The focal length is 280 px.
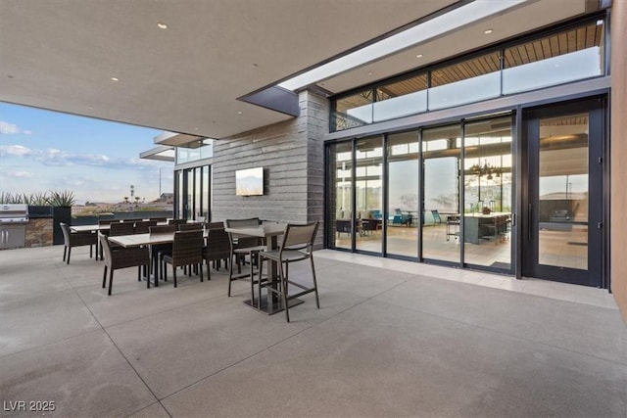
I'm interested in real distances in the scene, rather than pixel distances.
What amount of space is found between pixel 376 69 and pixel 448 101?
1.50m

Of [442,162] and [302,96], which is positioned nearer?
[442,162]

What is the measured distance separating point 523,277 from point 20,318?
658 cm

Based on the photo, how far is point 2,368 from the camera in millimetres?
2049

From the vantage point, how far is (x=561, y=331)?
2660 millimetres

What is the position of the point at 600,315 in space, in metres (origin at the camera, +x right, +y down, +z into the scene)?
(3.06, 1.14, 3.03)

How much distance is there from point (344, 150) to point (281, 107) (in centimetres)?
178

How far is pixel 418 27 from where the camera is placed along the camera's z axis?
447 cm

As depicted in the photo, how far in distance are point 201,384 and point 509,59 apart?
615cm

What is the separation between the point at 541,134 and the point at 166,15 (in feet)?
17.7

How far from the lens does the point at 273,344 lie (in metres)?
2.44

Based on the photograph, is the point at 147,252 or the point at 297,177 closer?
the point at 147,252

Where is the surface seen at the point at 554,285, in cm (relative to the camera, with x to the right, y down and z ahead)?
(350, 111, 411)

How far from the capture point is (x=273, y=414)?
1.62m

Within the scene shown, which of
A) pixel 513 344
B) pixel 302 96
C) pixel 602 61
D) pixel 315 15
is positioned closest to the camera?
pixel 513 344

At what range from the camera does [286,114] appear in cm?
659

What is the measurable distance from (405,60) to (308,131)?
2.49 metres

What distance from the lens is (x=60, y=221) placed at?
26.4ft

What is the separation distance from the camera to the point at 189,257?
4.29m

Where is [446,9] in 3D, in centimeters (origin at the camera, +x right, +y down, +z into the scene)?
(148, -223, 316)

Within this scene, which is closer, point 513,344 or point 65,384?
point 65,384

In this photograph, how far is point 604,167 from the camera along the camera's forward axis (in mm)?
3863

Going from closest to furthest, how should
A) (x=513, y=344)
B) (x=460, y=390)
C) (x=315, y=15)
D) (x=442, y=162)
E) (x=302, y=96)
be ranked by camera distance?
(x=460, y=390) → (x=513, y=344) → (x=315, y=15) → (x=442, y=162) → (x=302, y=96)
